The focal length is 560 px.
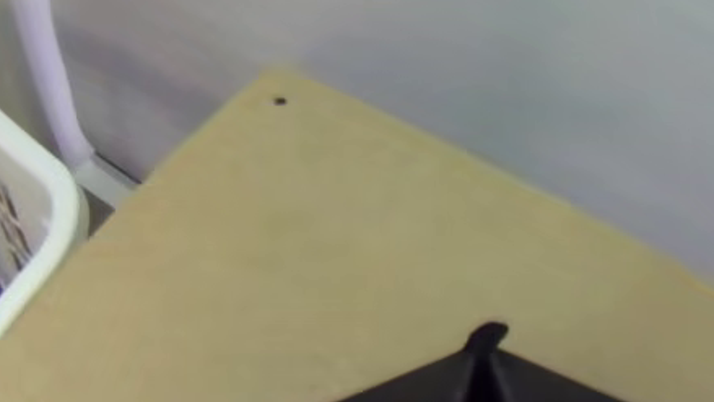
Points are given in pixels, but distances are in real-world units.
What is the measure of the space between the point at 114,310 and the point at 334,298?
0.100 metres

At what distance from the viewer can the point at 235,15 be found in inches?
16.50

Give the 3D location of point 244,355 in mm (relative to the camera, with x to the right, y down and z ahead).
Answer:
(-48, 62, 223)

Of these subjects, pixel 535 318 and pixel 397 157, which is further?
pixel 397 157

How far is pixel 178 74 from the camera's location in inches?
20.40

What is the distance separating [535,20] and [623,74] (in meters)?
0.060

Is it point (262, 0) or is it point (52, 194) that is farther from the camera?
point (262, 0)

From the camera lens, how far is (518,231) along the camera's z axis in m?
0.271

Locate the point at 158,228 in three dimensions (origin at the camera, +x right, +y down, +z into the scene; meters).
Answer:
(-0.097, 0.012, 0.259)

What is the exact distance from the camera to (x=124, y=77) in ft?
1.905

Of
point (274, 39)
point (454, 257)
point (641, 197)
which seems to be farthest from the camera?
point (274, 39)

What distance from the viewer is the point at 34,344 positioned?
0.216 meters

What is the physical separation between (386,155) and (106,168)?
25.44 inches

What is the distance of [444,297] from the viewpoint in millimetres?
246

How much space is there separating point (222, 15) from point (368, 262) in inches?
10.69

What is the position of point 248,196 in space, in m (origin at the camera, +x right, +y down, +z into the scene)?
(-0.054, -0.003, 0.274)

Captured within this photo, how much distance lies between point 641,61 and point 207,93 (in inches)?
15.05

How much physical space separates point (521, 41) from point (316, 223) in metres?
0.163

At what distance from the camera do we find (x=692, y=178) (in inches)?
12.04

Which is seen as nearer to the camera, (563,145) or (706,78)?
(706,78)

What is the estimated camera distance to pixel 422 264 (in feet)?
0.842

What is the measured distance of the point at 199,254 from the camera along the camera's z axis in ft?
0.826

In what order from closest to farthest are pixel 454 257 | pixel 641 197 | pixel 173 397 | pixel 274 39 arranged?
pixel 173 397
pixel 454 257
pixel 641 197
pixel 274 39
